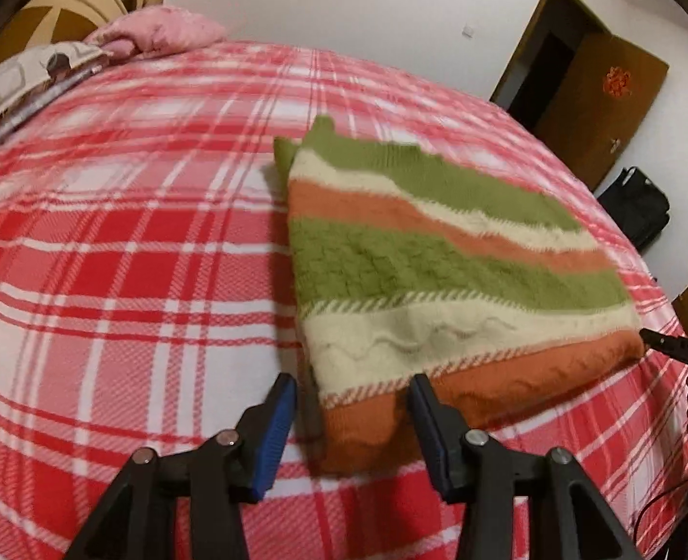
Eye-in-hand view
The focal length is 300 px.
Farther one, the folded knit sweater at (x=421, y=276) or pixel (x=154, y=430)? Tell me briefly.
the folded knit sweater at (x=421, y=276)
Farther one, pixel (x=310, y=447) or pixel (x=570, y=358)? Tell me briefly.
pixel (x=570, y=358)
What's the length of the vector from the red plaid bed cover at (x=116, y=265) to the folded knit sweater at (x=421, y=276) (inches)? Tell me briefly.
The distance is about 6.8 inches.
Of pixel (x=457, y=335) and pixel (x=230, y=269), which sits deeper in the scene? Tell me briefly.
I think pixel (x=230, y=269).
Checking: how far is the red plaid bed cover at (x=116, y=265) from my camera right now (inches)? Tell me briefly.
That's 5.4 inches.
